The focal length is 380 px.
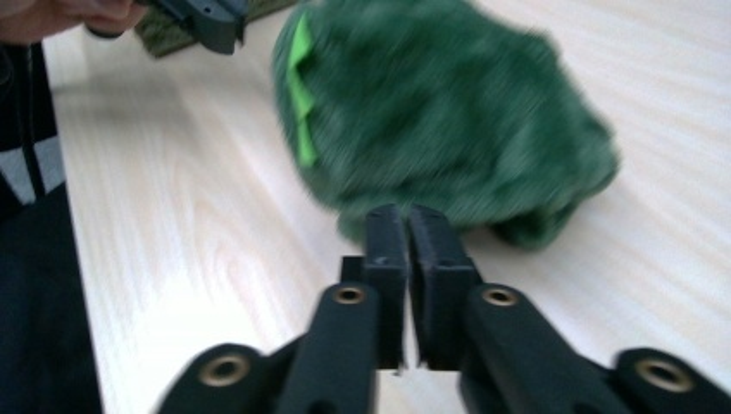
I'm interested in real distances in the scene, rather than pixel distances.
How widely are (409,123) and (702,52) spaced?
23.9 cm

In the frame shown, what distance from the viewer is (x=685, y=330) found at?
148 mm

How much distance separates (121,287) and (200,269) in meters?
0.043

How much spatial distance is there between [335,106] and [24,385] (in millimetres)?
278

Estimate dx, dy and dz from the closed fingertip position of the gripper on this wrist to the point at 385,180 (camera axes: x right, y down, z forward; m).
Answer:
(-0.001, -0.017, 0.037)

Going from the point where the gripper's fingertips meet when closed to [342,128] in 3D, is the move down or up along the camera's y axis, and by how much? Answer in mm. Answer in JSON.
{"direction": "up", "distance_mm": 36}

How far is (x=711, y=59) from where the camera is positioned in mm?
241

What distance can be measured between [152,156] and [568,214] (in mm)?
256

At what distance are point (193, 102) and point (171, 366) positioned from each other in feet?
0.652

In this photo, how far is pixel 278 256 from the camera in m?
0.193

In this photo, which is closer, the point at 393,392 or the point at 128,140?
the point at 393,392

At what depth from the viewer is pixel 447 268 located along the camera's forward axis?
71 mm

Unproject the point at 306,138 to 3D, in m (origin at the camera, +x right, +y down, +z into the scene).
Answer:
(-0.023, -0.027, 0.147)

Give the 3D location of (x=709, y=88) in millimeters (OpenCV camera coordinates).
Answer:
(208, -71, 225)

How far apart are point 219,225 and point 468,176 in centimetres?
13.9

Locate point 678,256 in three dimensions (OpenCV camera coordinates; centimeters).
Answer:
(14.1, 2.2, 16.7)

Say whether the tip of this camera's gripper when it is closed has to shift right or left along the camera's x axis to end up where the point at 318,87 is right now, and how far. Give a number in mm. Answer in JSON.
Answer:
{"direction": "left", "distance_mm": 26}

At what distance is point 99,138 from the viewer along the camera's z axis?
27.6 centimetres

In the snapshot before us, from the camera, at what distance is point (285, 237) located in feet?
0.654

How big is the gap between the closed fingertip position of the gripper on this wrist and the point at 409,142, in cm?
4.8

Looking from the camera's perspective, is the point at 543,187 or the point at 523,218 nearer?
the point at 543,187

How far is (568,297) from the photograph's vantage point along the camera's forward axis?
16.2 centimetres

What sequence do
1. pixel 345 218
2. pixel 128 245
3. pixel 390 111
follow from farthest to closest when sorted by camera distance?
pixel 128 245 > pixel 345 218 > pixel 390 111

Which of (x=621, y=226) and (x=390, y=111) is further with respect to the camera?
(x=621, y=226)

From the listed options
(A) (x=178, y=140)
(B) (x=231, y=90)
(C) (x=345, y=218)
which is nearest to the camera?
(C) (x=345, y=218)

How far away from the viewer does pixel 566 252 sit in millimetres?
174

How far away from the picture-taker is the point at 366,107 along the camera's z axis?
141 mm
